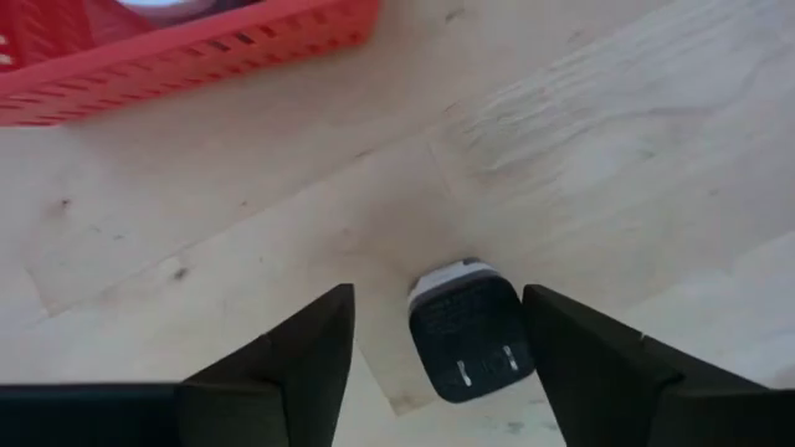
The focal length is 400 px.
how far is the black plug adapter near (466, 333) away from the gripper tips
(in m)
The gap between the jaw tips and the black plug adapter near (466, 333) is about 0.013m.
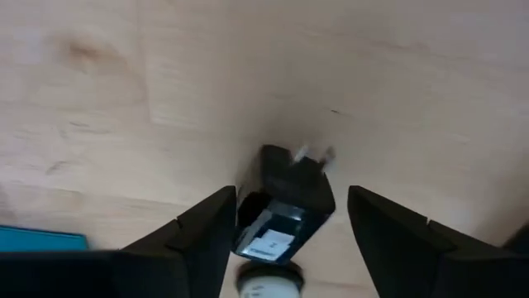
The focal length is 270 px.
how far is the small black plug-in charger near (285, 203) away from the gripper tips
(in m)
The gap between the jaw tips and the small black plug-in charger near (285, 203) is about 0.015m.
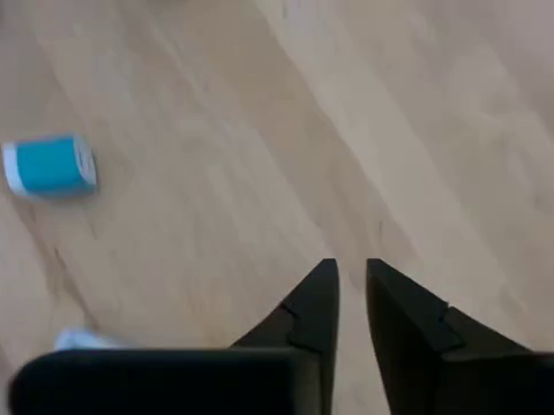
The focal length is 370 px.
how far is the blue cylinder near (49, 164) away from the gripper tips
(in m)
The gap between the jaw tips and the blue cylinder near (49, 164) is about 0.183m.
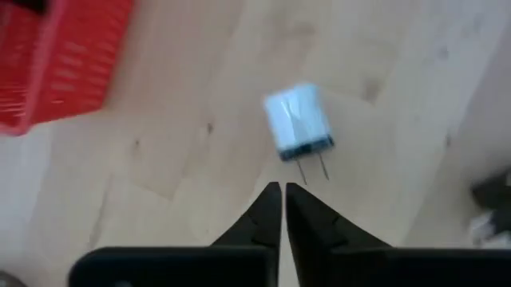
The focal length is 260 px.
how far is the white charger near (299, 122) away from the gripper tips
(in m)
The gap between the jaw tips and the white charger near (299, 122) is about 0.037m.
